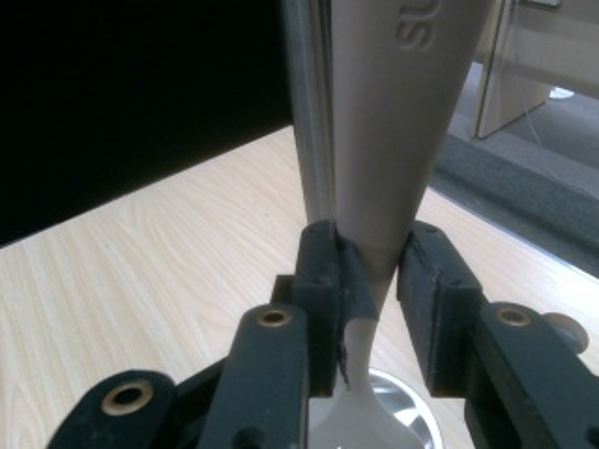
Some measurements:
[request] Does the pole seen at (309,113) lie beyond 20 centimetres of the camera?
[reply] No.
[request] The surface at (133,92) — depth? No need to be exact. Say it as you would aloud.
[reply] Seventy-three centimetres.
[request] How far off is the spatula handle seen at (403,113) from whoever took this picture? No need to be exact. Say it as you would aloud.
[reply] Seven centimetres.
[request] From the viewpoint of this shot, is the surface at (568,105) under 100 centimetres away?
[reply] No.
[request] Measure the straight-line distance from the spatula handle seen at (403,113) to the pole seen at (309,113). No need to be exact. Say it as you would aloud.
[reply] Six centimetres.
[request] The surface at (145,289) and the surface at (530,28): how much farther off is the second one? No need to be exact. Say it as you would aloud.
[reply] Ninety-two centimetres.
[request] What distance is there between the surface at (145,289) and the surface at (133,92)? No need to be exact. Say it as you would aloud.
[reply] Forty centimetres.
[request] How far is the surface at (15,382) away from the surface at (530,28)? No need to be exact. Say it as you would aloud.
[reply] One hundred seventy-four centimetres.
